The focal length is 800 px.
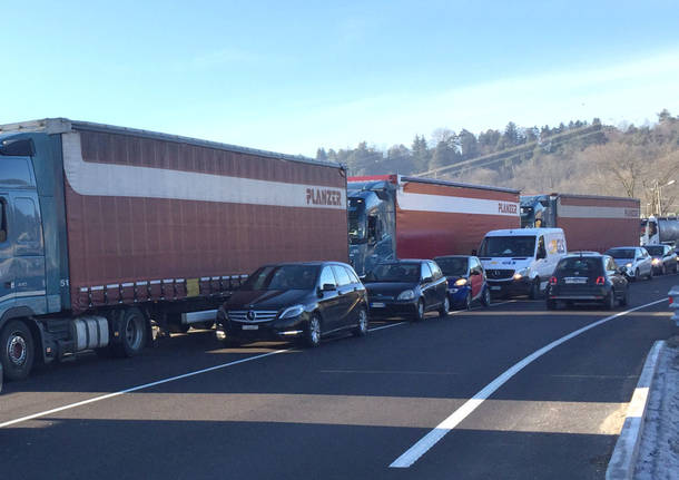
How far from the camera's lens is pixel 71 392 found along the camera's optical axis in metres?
10.6

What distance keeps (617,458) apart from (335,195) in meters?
16.0

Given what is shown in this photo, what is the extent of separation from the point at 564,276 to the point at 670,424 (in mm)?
14805

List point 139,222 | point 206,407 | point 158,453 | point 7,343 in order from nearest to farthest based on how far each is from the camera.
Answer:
point 158,453 → point 206,407 → point 7,343 → point 139,222

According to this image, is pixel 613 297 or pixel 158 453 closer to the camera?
pixel 158 453

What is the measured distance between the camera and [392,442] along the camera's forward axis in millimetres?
7375

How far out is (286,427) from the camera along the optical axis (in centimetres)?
810

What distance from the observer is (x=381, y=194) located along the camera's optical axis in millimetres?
25422

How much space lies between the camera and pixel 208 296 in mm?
16359

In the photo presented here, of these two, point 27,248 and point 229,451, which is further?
point 27,248

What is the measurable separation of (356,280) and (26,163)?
7554mm

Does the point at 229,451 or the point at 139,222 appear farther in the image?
the point at 139,222

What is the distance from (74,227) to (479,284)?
1471 cm

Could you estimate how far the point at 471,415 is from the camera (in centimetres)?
855

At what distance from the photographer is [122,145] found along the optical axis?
559 inches

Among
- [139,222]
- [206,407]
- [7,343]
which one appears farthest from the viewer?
[139,222]

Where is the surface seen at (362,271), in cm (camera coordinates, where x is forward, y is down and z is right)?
(2433, 95, 70)

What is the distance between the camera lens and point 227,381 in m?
11.1

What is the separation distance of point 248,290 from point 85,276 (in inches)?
144

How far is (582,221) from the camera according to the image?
4034 cm

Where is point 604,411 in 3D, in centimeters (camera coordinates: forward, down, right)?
(866, 187, 289)

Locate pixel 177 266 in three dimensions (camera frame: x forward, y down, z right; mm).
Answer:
(15359, 515, -3125)

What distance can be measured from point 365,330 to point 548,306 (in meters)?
7.97
